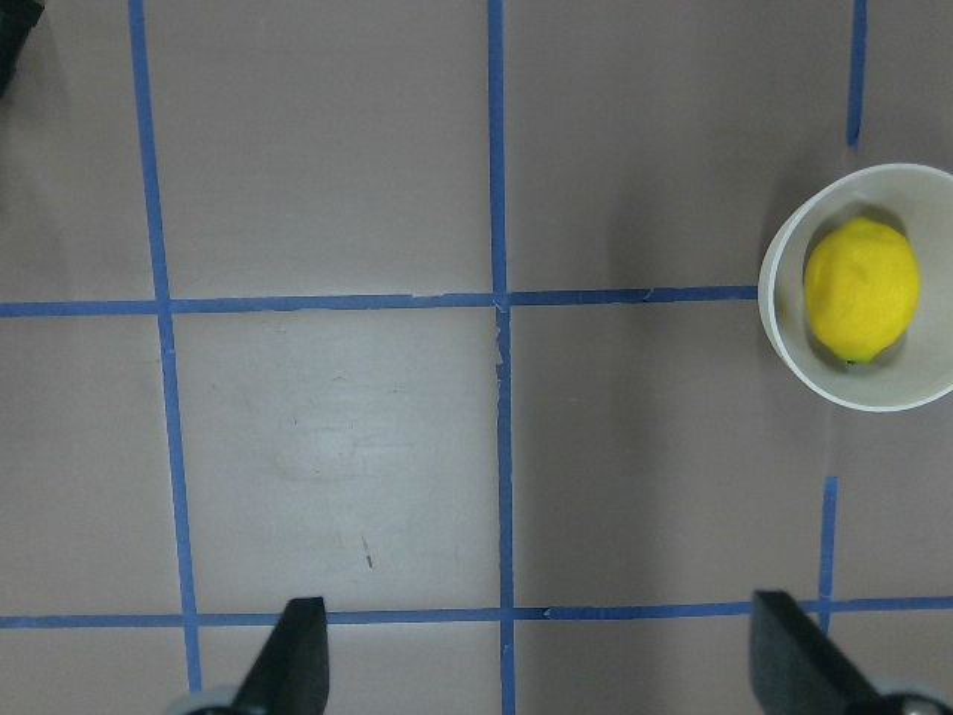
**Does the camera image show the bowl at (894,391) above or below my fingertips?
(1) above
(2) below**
1

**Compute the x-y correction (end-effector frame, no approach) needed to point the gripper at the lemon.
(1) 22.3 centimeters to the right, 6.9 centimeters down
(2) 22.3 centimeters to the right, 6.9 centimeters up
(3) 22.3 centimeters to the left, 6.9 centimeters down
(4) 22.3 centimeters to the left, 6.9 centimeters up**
2

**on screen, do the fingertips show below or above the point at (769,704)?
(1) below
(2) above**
2

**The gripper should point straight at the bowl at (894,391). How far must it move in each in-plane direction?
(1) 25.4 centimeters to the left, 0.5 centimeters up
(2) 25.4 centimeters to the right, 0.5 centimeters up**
2

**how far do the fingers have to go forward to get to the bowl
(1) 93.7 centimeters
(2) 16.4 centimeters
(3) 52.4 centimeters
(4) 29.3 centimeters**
4

